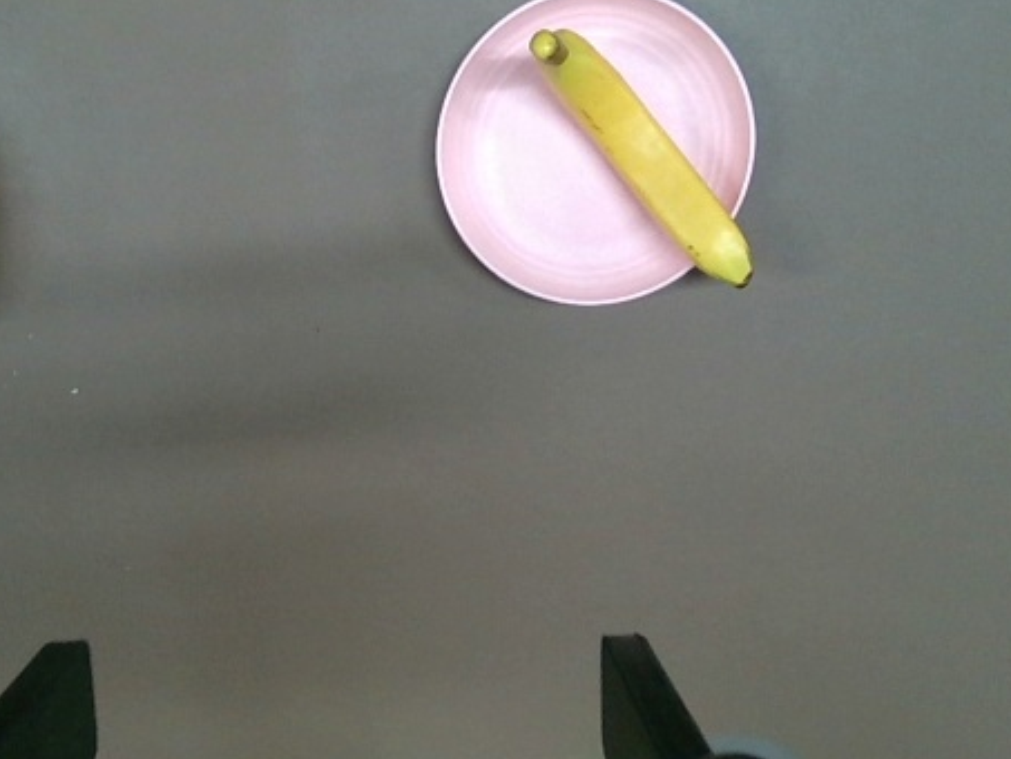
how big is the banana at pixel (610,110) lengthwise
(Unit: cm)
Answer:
19.5 centimeters
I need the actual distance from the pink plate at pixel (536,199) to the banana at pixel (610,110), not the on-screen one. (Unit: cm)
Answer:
8.3 centimeters
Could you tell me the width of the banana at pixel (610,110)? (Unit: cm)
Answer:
3.4 centimeters
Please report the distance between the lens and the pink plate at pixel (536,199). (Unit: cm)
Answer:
56.4 centimeters
